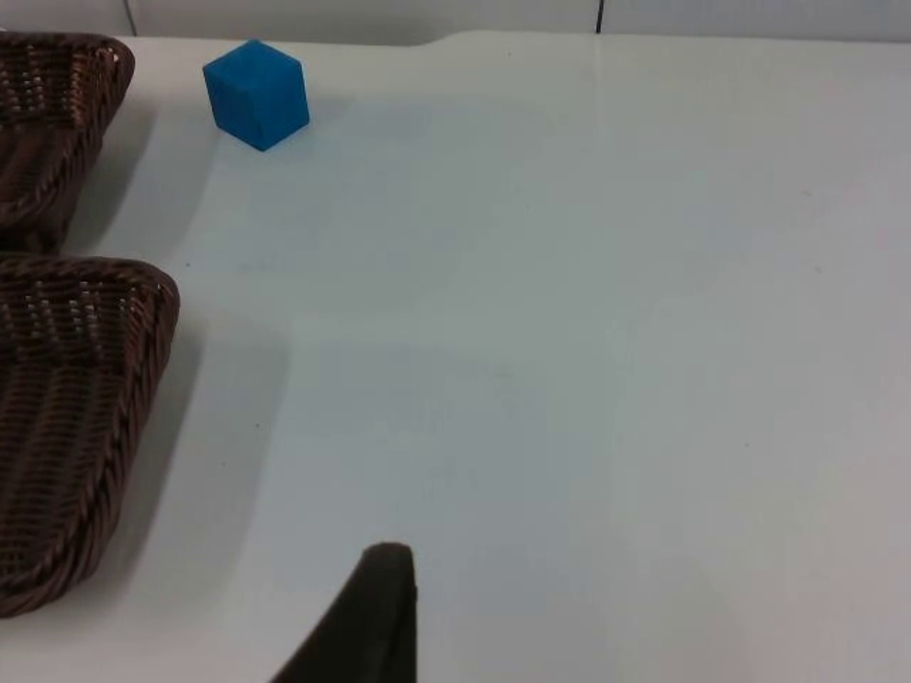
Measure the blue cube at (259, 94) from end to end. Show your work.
Physical span: about 7.4 cm
Edges: (214, 119), (302, 71)
Span in pixels = sqrt((302 - 214)^2 + (119 - 71)^2) = 100 px
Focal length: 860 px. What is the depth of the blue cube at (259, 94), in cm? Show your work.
Distance from the camera = focal length * physical span / span in pixels = 860 * 7.4 / 100 = 63.6 cm
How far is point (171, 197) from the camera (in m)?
0.595
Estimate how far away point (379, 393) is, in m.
0.486
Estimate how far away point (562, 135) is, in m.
0.641
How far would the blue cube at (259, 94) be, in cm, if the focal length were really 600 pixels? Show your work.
Distance from the camera = focal length * physical span / span in pixels = 600 * 7.4 / 100 = 44.4 cm
